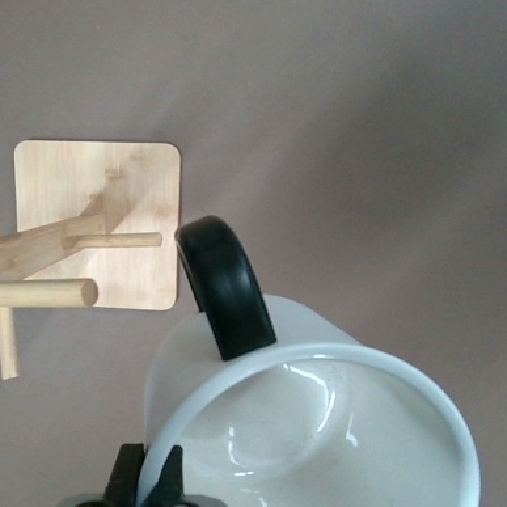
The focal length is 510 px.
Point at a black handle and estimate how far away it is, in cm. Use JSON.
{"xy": [219, 270], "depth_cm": 13.0}
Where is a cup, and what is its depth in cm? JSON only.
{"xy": [300, 423], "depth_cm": 20.9}
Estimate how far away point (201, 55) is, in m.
0.459
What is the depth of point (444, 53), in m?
0.438
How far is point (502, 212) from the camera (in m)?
0.464
